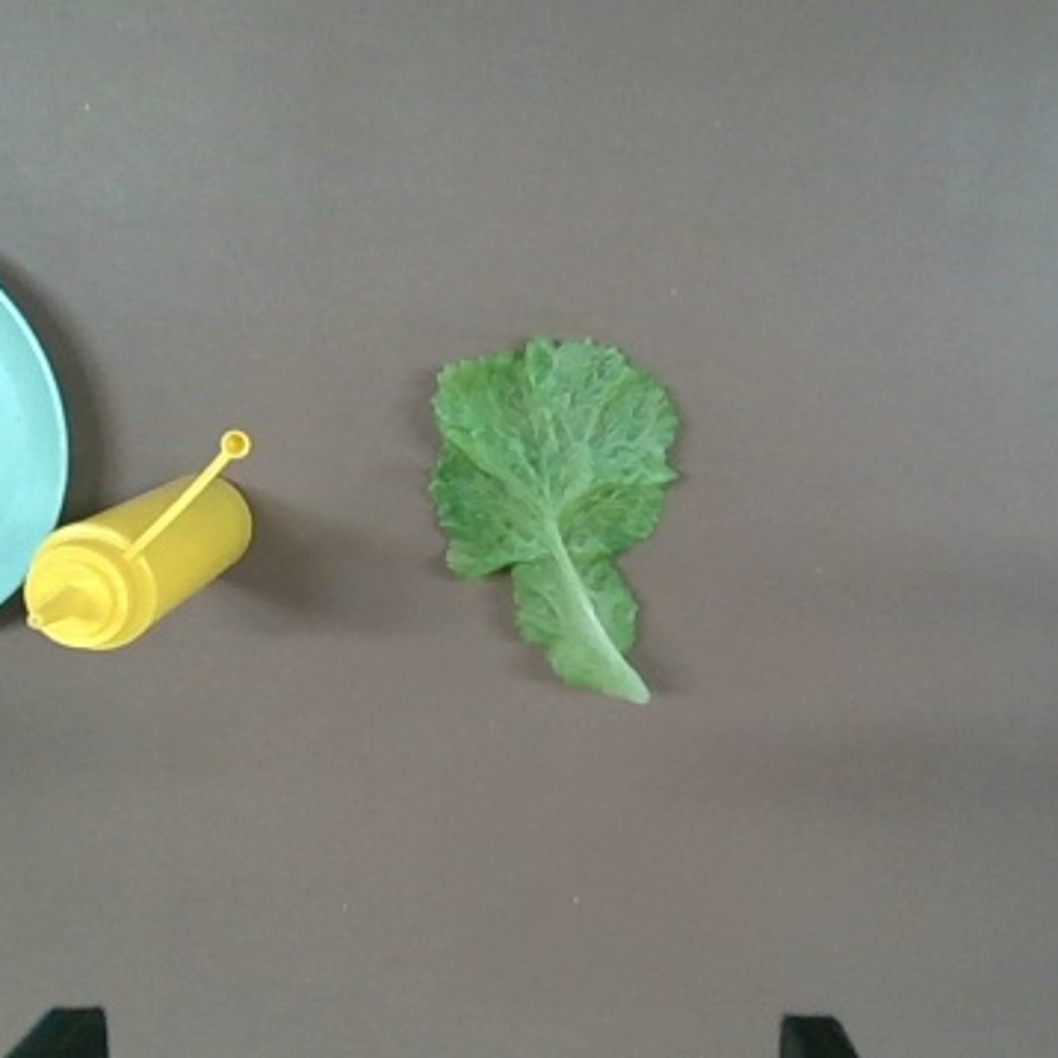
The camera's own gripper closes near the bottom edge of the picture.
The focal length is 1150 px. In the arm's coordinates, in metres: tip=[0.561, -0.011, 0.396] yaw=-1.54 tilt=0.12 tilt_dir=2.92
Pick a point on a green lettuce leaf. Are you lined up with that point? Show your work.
Green lettuce leaf: pixel (554, 474)
Where the gripper would land: (524, 564)
Error right in the picture ≈ 0.013 m
Error up in the picture ≈ 0.042 m
Picture right, in the arm's axes = (cos(yaw), sin(yaw)) = (cos(-1.54), sin(-1.54)) = (0.031, -1.000)
Picture up, in the arm's axes = (-sin(yaw), cos(yaw)) = (1.000, 0.031)
Move = error right × picture right + error up × picture up = 0.013 × (0.031, -1.000) + 0.042 × (1.000, 0.031) = (0.042, -0.012) m
Target = tip + move = (0.561, -0.011) + (0.042, -0.012) = (0.603, -0.023) m
Distance to move = √(0.042² + (-0.012)²) = 0.044 m
Lined up (within 0.02 m)? 0.044 ≥ 0.02, so no
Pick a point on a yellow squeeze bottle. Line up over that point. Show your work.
Yellow squeeze bottle: pixel (119, 568)
Where the gripper would land: (524, 564)
Error right in the picture ≈ -0.139 m
Error up in the picture ≈ 0.022 m
Picture right, in the arm's axes = (cos(yaw), sin(yaw)) = (cos(-1.54), sin(-1.54)) = (0.031, -1.000)
Picture up, in the arm's axes = (-sin(yaw), cos(yaw)) = (1.000, 0.031)
Move = error right × picture right + error up × picture up = -0.139 × (0.031, -1.000) + 0.022 × (1.000, 0.031) = (0.018, 0.140) m
Target = tip + move = (0.561, -0.011) + (0.018, 0.140) = (0.579, 0.129) m
Distance to move = √(0.018² + 0.140²) = 0.141 m
Lined up before moving (within 0.02 m)? 0.141 ≥ 0.02, so no
